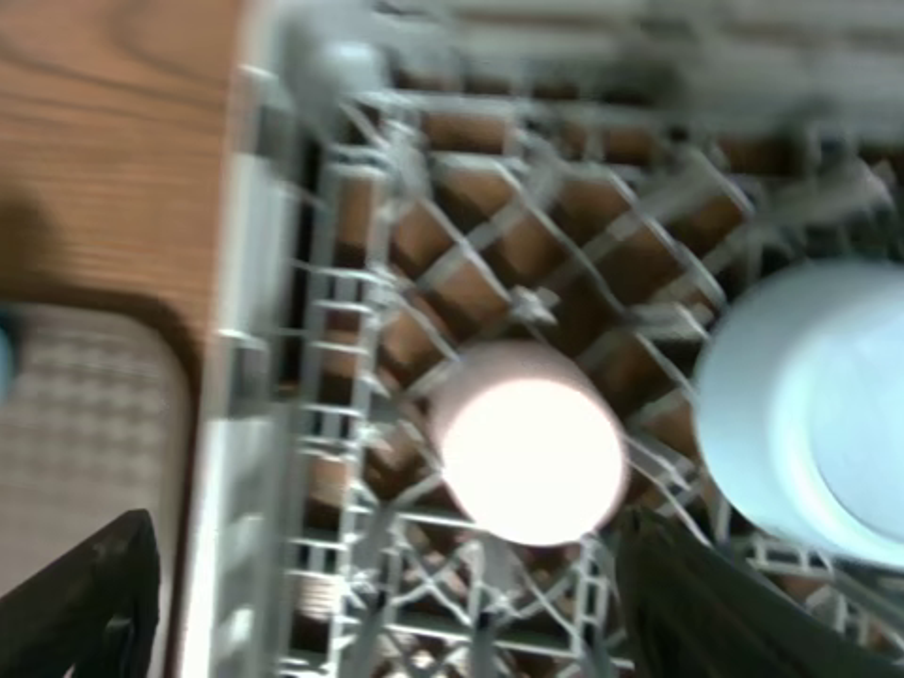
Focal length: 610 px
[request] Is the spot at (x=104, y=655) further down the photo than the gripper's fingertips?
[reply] yes
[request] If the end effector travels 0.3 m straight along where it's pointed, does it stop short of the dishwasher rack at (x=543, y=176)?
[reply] no
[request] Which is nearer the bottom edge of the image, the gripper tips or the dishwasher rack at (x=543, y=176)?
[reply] the gripper tips
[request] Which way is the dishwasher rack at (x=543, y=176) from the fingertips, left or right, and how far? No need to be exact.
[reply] right by 7 cm
